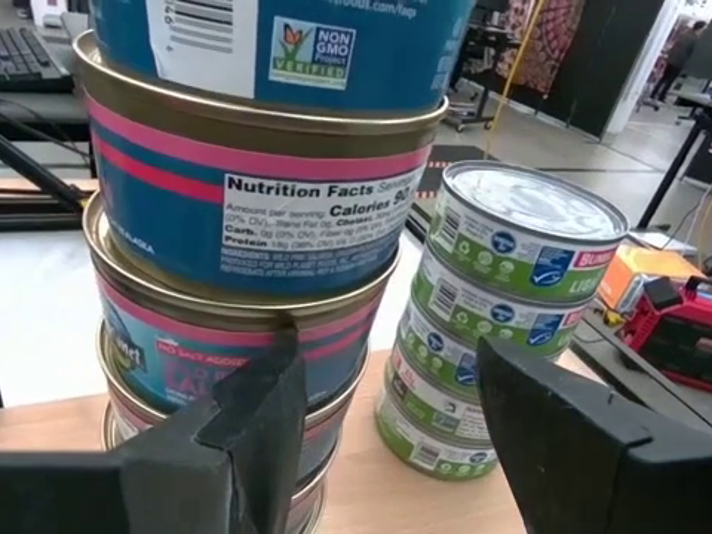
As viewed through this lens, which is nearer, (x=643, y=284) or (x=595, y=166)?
(x=643, y=284)

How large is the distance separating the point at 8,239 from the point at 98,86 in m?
0.681

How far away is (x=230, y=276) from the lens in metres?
0.099

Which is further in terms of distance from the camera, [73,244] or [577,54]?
[577,54]

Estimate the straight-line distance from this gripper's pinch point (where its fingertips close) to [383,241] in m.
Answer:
0.026

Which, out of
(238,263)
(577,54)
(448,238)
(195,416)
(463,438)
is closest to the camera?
(195,416)

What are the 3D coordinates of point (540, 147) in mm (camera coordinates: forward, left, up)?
(4970, -1908, 1235)

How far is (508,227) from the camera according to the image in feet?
0.629

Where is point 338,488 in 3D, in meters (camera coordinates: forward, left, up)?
(0.251, 0.009, -0.117)

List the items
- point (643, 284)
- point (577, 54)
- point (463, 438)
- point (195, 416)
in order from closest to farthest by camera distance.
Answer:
point (195, 416)
point (463, 438)
point (643, 284)
point (577, 54)

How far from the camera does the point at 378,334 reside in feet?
2.013

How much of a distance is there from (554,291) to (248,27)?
16.8 cm

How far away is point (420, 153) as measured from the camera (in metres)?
0.104

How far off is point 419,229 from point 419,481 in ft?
2.061

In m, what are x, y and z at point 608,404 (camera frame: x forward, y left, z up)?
(0.070, -0.037, -0.020)

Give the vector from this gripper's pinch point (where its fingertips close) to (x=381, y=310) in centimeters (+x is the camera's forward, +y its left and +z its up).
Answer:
(54.9, -2.6, -4.1)

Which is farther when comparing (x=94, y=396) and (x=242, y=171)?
(x=94, y=396)

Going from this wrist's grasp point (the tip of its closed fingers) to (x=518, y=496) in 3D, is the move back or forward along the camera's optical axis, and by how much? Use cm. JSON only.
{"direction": "back", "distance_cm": 1.9}

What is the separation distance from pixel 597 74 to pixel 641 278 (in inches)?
166.37

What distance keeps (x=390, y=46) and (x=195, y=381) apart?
85 mm

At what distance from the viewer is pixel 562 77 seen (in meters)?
5.910

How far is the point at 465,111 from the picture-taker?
5.432 metres

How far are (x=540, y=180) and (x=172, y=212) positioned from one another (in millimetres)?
201

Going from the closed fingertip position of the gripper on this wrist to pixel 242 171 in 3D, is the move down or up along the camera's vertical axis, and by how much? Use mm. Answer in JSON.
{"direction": "up", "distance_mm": 36}

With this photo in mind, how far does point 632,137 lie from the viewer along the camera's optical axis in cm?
577.7

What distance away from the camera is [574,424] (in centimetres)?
6.9

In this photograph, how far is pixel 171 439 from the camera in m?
0.061
